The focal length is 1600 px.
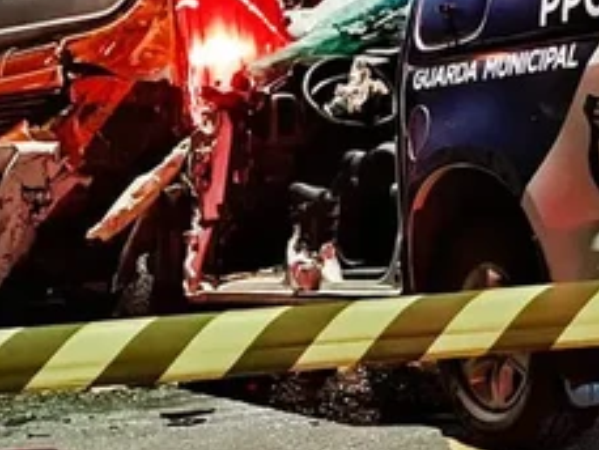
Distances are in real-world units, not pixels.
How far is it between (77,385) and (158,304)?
465 centimetres

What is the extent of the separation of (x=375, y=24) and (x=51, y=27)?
5.04 feet

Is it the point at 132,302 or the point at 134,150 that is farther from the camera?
the point at 132,302

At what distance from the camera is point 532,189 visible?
558cm

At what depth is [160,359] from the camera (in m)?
3.36

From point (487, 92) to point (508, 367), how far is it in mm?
1020

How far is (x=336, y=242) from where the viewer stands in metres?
7.17

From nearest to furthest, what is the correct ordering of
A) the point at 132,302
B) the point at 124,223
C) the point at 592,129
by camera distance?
the point at 592,129 < the point at 124,223 < the point at 132,302

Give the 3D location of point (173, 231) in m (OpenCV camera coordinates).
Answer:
(-0.62, 0.03, 7.84)

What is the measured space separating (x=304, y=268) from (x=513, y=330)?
12.2ft

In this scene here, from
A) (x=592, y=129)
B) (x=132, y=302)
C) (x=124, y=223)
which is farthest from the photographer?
(x=132, y=302)

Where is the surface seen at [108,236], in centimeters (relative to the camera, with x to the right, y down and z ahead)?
(-90, 6, 748)

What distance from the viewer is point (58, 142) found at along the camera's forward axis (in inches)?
294

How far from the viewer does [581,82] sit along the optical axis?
533 cm

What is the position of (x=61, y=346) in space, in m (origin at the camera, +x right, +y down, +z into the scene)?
(-0.50, 0.25, 3.34)

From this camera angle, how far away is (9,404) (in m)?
7.80

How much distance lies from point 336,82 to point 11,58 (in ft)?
5.05

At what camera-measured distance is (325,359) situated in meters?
3.43

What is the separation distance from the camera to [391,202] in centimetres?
716

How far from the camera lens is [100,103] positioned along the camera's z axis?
750 centimetres

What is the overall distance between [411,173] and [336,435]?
3.59 feet
